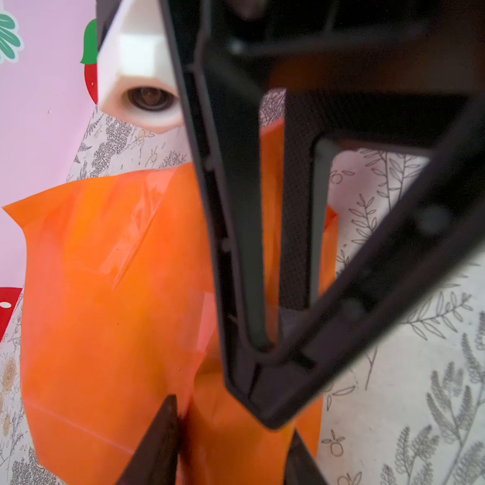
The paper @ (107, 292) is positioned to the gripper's left.
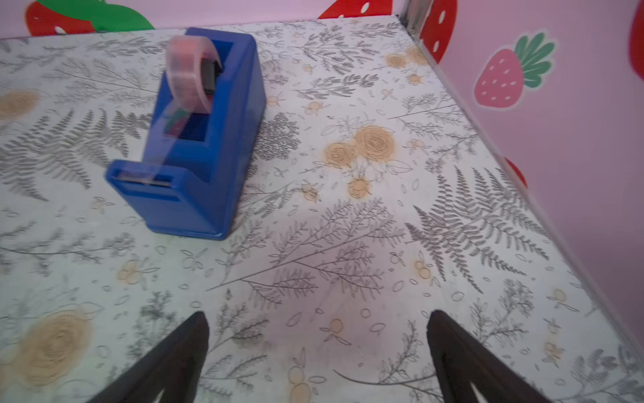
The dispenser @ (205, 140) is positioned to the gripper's left.
